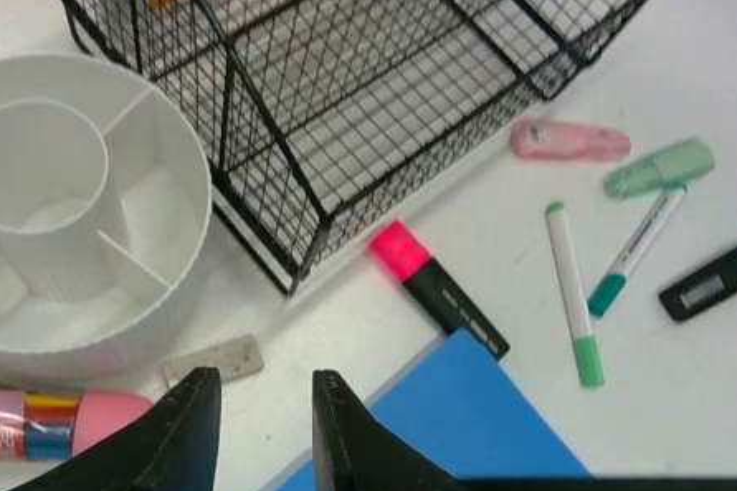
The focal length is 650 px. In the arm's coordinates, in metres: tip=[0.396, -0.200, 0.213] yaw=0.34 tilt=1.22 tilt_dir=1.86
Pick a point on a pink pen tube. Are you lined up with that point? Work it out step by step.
Pink pen tube: pixel (5, 417)
Going straight down, the gripper lands at: (234, 469)
Offset right in the image ≈ -0.111 m
Offset up in the image ≈ 0.020 m
Image right, in the arm's axes = (cos(yaw), sin(yaw)) = (cos(0.34), sin(0.34)) = (0.943, 0.333)
Image up, in the arm's axes = (-sin(yaw), cos(yaw)) = (-0.333, 0.943)
Move = offset right × image right + offset up × image up = -0.111 × (0.943, 0.333) + 0.020 × (-0.333, 0.943) = (-0.111, -0.018) m
New position = tip + move = (0.396, -0.200) + (-0.111, -0.018) = (0.285, -0.218) m
Length of the move = √((-0.111)² + (-0.018)²) = 0.112 m
Lined up (within 0.02 m)? 0.112 ≥ 0.02, so no
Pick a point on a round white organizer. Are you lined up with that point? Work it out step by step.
Round white organizer: pixel (38, 202)
Going straight down, the gripper lands at: (234, 469)
Offset right in the image ≈ -0.096 m
Offset up in the image ≈ 0.113 m
Image right, in the arm's axes = (cos(yaw), sin(yaw)) = (cos(0.34), sin(0.34)) = (0.943, 0.333)
Image up, in the arm's axes = (-sin(yaw), cos(yaw)) = (-0.333, 0.943)
Move = offset right × image right + offset up × image up = -0.096 × (0.943, 0.333) + 0.113 × (-0.333, 0.943) = (-0.128, 0.075) m
New position = tip + move = (0.396, -0.200) + (-0.128, 0.075) = (0.268, -0.125) m
Length of the move = √((-0.128)² + 0.075²) = 0.148 m
Lined up (within 0.02 m)? 0.148 ≥ 0.02, so no
